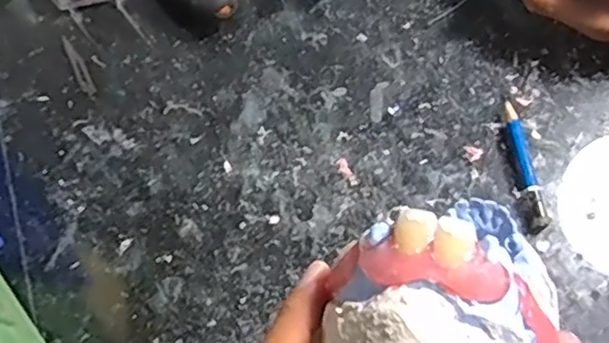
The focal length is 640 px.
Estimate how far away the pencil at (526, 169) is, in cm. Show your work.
Edges: (504, 100), (541, 232)
Real size parallel to the image plane ≈ 6.6 cm
Size in pixels = sqrt((541 - 504)^2 + (232 - 100)^2) = 137 px
Distance from the camera = focal length * real size / size in pixels = 640 * 6.6 / 137 = 30.8 cm
